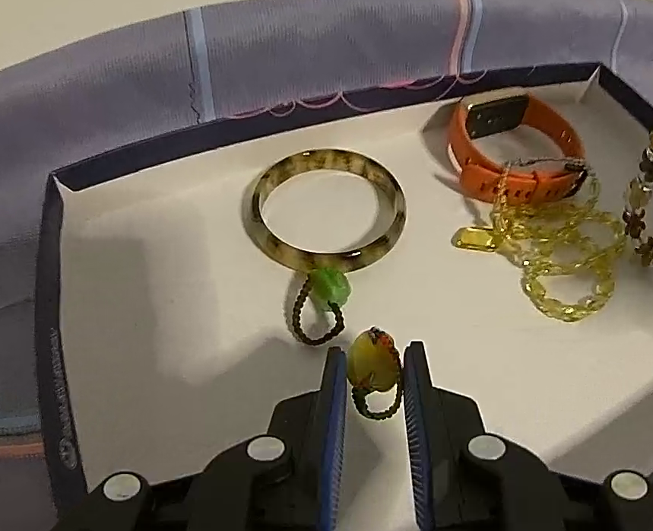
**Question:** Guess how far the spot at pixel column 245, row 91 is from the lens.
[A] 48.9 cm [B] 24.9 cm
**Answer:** [B]

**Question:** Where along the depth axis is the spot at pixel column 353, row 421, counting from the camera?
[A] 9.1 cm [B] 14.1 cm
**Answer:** [B]

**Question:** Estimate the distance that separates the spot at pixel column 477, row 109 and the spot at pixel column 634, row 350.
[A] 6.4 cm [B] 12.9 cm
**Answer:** [B]

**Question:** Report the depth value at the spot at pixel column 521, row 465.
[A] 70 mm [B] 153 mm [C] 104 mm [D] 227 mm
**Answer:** [A]

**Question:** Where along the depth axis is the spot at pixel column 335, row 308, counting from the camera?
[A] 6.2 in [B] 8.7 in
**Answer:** [A]

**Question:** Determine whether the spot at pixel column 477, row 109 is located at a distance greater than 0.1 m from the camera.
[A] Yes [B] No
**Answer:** [A]

